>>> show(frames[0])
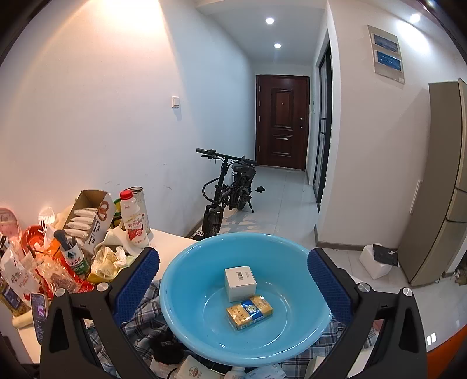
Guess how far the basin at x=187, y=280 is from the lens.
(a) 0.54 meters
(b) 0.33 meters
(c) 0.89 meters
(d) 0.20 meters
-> b
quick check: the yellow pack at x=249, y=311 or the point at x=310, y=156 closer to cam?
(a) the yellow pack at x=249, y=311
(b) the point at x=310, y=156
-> a
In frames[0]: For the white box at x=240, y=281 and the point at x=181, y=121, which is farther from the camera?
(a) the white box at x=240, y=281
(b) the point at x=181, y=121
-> b
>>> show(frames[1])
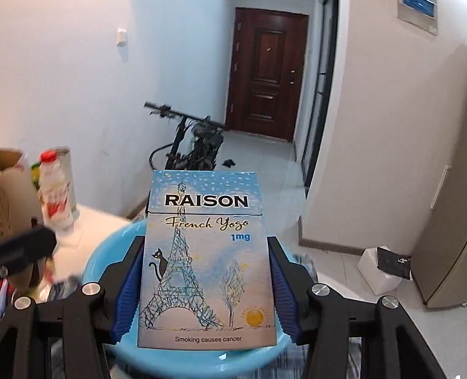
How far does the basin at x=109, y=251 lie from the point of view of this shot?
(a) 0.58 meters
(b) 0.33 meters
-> b
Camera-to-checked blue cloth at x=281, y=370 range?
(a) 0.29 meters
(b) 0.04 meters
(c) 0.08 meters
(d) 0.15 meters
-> a
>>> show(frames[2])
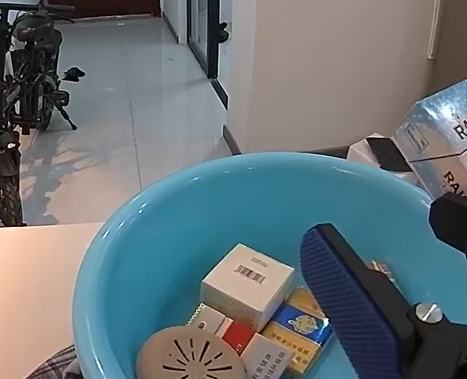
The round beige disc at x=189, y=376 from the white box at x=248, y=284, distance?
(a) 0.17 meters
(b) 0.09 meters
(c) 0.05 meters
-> b
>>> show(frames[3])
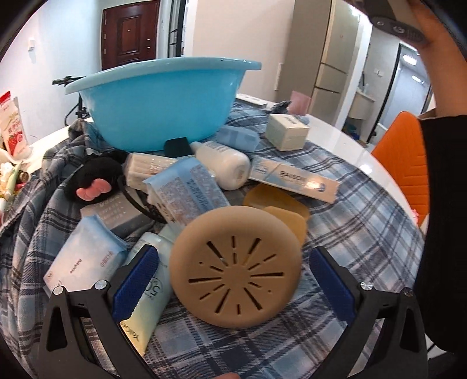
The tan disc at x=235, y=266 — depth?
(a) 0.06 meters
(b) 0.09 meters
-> b
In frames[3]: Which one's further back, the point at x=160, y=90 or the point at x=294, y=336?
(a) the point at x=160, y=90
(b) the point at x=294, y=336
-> a
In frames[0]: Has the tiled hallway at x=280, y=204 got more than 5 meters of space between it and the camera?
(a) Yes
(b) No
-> b
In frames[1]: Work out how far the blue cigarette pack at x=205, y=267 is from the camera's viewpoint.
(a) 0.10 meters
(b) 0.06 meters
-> a
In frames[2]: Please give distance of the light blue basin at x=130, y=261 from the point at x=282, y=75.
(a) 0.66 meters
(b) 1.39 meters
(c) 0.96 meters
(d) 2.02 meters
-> b
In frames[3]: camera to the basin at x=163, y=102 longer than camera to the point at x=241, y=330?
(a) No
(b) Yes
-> b
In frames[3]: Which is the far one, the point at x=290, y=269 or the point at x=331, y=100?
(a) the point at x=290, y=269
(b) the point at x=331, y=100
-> b
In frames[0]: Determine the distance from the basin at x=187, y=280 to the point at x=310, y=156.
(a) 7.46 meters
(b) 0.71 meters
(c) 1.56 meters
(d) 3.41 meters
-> d
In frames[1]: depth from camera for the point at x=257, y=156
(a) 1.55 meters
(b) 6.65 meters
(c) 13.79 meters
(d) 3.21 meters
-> d
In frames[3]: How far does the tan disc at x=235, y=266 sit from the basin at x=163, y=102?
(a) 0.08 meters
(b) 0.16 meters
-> b
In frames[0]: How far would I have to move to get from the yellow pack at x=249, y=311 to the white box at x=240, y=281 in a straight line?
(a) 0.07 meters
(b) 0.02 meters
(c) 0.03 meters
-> a
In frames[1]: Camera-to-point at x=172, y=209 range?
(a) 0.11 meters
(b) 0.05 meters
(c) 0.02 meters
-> a
